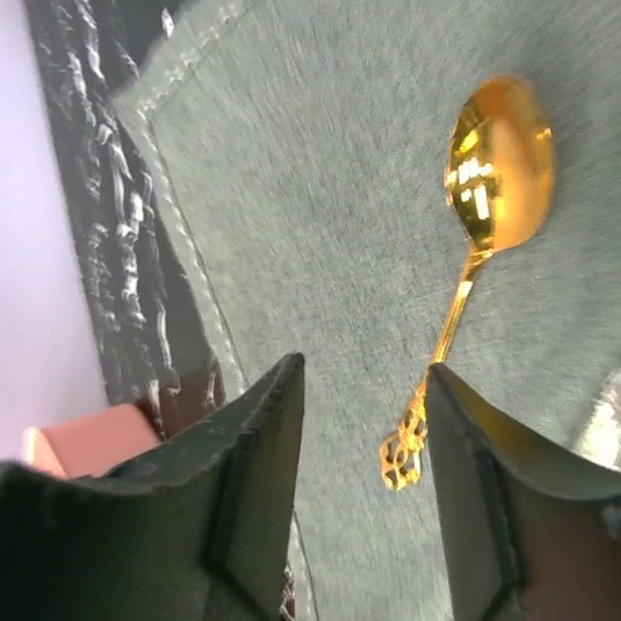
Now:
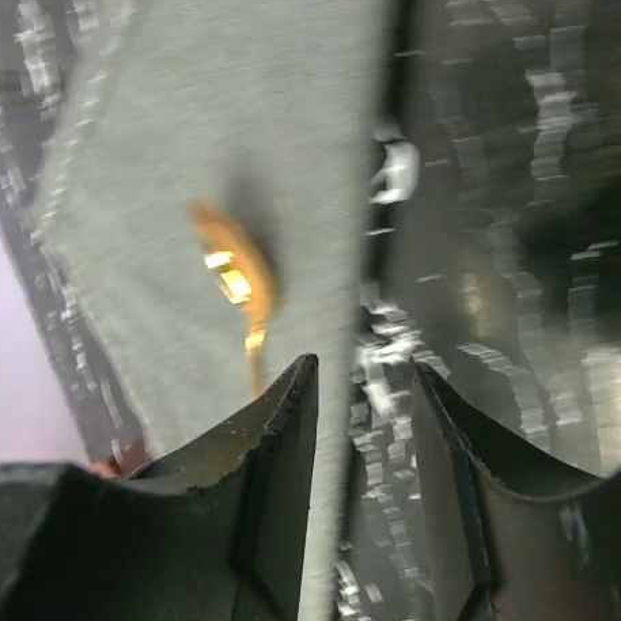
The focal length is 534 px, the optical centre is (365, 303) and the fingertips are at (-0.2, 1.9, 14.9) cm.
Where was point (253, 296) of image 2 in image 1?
[495, 223]
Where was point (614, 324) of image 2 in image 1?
out of view
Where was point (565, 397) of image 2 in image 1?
out of view
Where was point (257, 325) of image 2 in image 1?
[480, 259]
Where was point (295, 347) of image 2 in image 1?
[543, 289]
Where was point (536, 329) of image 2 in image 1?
out of view
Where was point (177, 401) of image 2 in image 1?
[289, 342]
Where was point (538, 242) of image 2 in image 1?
out of view
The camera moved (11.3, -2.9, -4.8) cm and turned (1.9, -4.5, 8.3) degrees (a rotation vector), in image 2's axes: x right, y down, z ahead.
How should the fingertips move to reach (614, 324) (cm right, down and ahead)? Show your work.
Match in image 1: out of view, so can't triangulate
Depth ~ 14.3 cm
Right of the camera = (x - centre x) * depth / focal length = (614 - 365) * 14.3 / 534 = 6.7 cm
Down from the camera = (y - centre y) * depth / focal length = (324 - 303) * 14.3 / 534 = 0.6 cm
From the fingertips = (right, down, depth) - fingertips = (6.7, 0.6, 14.3) - (-0.2, 1.9, 14.9) = (6.9, -1.3, -0.6) cm
Between the fingers? no
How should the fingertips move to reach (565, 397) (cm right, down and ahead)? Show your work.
Match in image 1: out of view, so can't triangulate
Depth ~ 16.0 cm
Right of the camera = (x - centre x) * depth / focal length = (565 - 365) * 16.0 / 534 = 6.0 cm
Down from the camera = (y - centre y) * depth / focal length = (397 - 303) * 16.0 / 534 = 2.8 cm
From the fingertips = (right, down, depth) - fingertips = (6.0, 2.8, 16.0) - (-0.2, 1.9, 14.9) = (6.2, 0.9, 1.1) cm
Between the fingers? no
